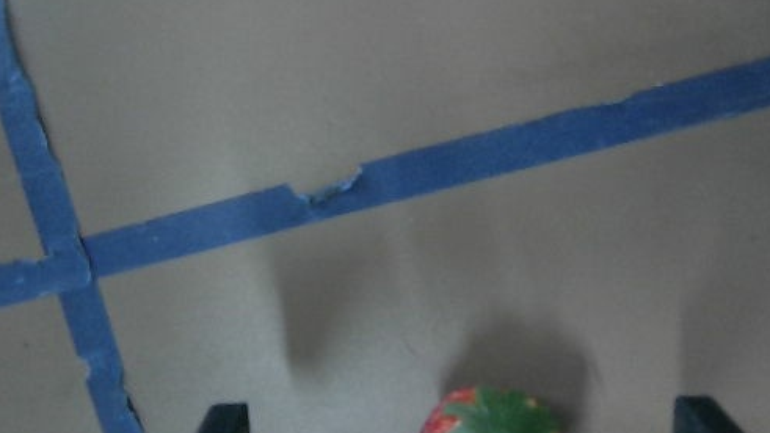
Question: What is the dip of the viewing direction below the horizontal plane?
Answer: 77 deg.

